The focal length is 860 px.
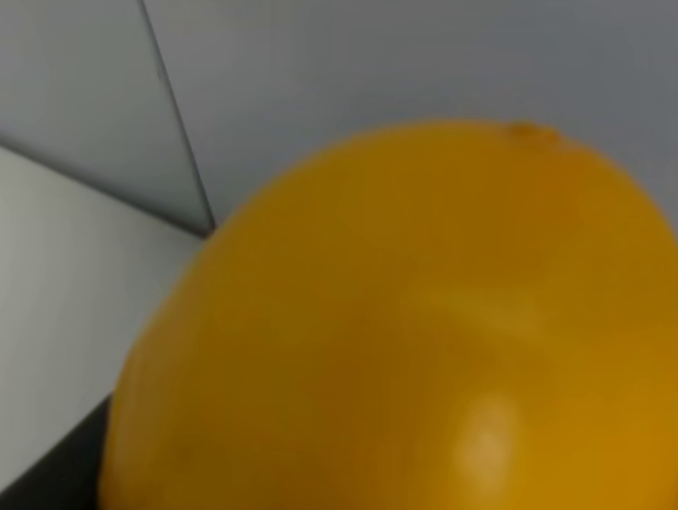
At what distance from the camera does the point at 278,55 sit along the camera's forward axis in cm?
29.9

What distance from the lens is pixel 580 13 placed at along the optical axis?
0.22 m

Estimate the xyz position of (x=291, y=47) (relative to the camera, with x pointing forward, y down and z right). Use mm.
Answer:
(292, -70, -16)

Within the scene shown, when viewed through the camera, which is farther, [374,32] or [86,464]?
[374,32]

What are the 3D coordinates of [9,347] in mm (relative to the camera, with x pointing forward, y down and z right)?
(427, 45, -161)

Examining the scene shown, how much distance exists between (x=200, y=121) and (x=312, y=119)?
6.5 cm

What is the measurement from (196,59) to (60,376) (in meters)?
0.18

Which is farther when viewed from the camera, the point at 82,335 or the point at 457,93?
the point at 82,335

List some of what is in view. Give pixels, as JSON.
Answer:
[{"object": "mango", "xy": [409, 358]}]

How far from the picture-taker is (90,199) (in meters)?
0.48

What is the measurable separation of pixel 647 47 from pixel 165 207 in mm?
293

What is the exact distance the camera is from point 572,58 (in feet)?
0.78

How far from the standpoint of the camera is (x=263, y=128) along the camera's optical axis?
342 millimetres

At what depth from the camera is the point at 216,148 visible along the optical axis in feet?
1.23

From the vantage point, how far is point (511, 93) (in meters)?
0.26

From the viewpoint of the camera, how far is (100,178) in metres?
0.47

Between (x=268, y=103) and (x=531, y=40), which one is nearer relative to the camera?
(x=531, y=40)

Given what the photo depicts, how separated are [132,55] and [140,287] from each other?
13.5 cm
